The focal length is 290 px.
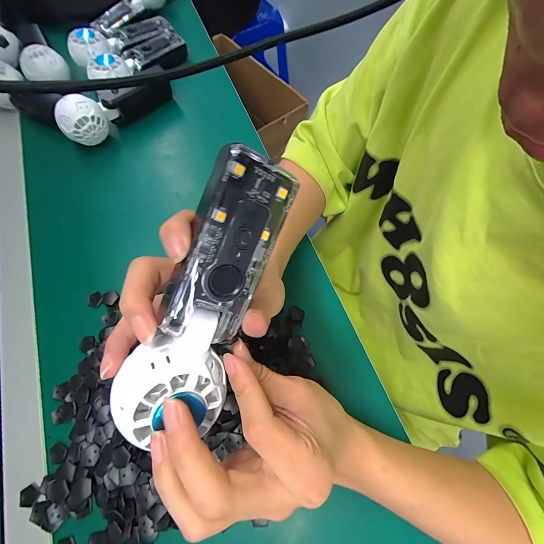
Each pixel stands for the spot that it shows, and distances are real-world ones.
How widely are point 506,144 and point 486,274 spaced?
0.090 meters

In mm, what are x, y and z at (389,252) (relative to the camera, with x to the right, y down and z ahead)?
(143, -24, 349)

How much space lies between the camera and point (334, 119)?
1.067ft

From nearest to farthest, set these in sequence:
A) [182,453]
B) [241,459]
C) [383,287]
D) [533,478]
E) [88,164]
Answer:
1. [182,453]
2. [241,459]
3. [533,478]
4. [383,287]
5. [88,164]

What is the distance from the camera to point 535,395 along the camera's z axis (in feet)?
0.734

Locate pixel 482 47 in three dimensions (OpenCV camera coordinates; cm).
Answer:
(14.2, -15.2, 19.3)

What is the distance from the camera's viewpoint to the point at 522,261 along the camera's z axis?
0.192m

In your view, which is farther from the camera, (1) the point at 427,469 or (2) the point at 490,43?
(1) the point at 427,469

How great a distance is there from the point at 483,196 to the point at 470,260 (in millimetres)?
48

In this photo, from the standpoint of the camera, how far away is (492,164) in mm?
196

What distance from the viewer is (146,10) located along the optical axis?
54.7 centimetres

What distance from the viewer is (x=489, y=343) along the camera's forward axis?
227 mm

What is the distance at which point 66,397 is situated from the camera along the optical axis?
0.304 metres

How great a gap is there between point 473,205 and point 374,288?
0.704ft

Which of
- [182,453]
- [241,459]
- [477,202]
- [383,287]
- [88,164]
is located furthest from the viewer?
[88,164]

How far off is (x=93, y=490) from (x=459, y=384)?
379mm

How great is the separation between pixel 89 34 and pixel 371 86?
18.64 inches

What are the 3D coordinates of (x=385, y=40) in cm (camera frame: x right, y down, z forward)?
(10.5, -21.3, 26.4)

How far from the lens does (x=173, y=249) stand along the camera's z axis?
14.7cm

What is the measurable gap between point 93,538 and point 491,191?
17.33 inches

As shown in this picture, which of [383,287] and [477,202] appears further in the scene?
[383,287]

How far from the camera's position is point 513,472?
245mm

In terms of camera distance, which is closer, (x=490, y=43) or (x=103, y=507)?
(x=490, y=43)
